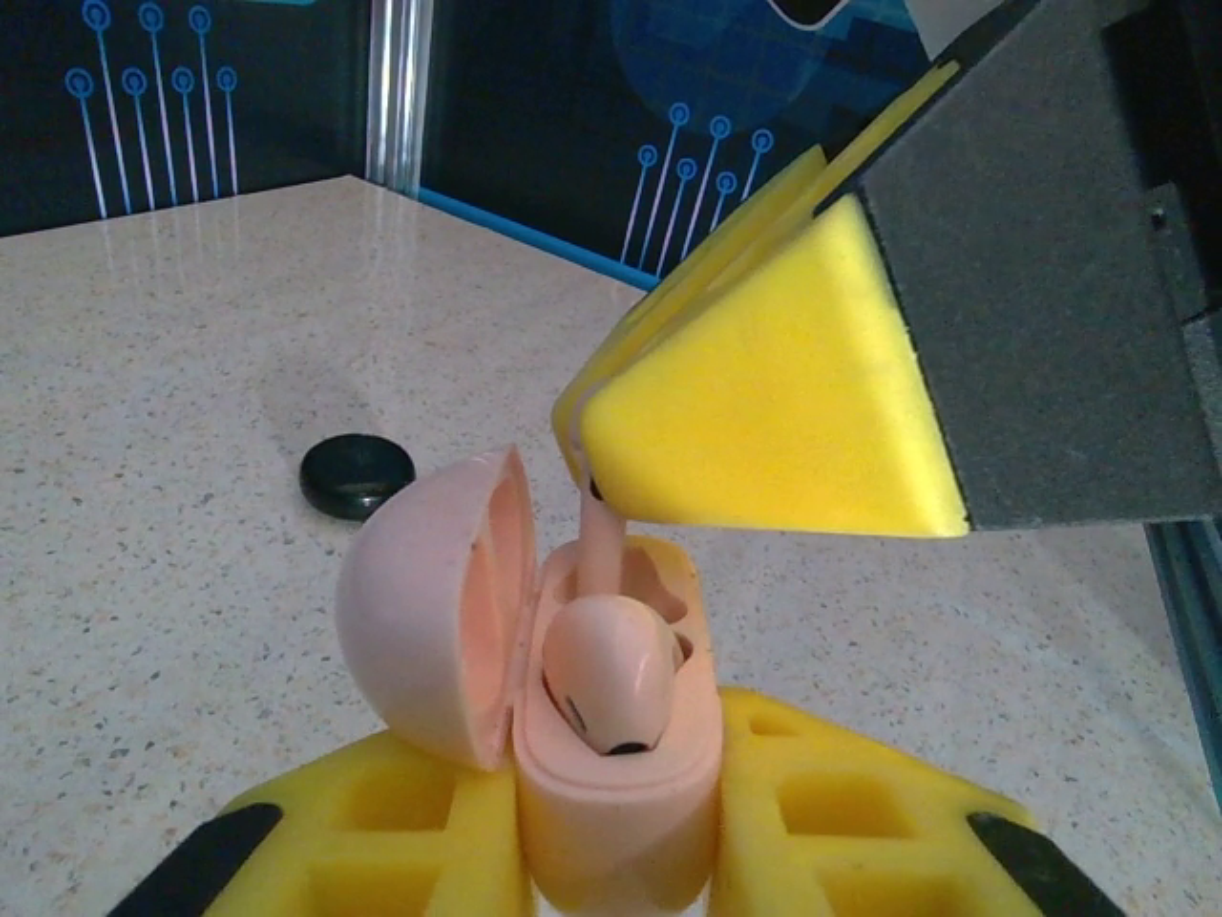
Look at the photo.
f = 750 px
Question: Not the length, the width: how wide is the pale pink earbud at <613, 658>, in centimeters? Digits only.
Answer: 1.3

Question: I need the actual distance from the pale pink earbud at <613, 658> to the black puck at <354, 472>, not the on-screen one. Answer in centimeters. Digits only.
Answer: 27.7

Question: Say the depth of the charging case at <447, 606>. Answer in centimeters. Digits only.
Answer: 6.2

